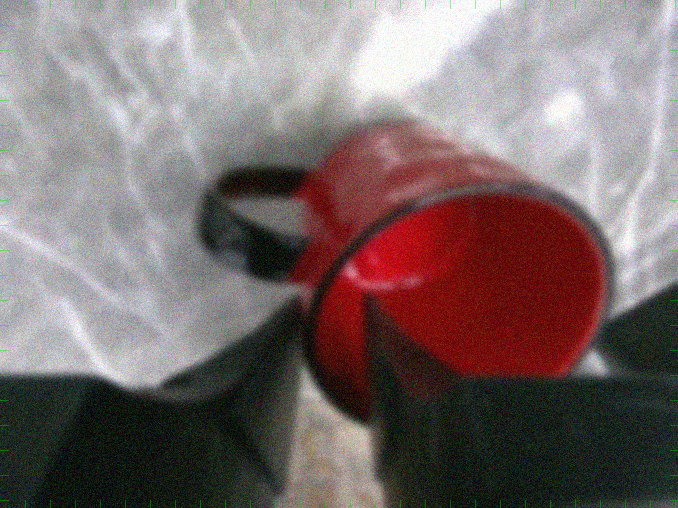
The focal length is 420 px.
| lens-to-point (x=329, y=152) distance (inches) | 6.8 |
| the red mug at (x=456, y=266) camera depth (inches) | 7.1 |
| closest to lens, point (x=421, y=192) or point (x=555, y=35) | point (x=421, y=192) |
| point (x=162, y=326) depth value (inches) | 8.0 |
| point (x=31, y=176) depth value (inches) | 6.3 |
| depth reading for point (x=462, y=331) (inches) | 6.3 |
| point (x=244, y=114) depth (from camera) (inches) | 6.3 |
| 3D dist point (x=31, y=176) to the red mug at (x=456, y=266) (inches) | 6.9 |
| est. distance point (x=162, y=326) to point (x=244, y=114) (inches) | 4.4 |
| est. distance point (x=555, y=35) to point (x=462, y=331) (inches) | 4.8 |
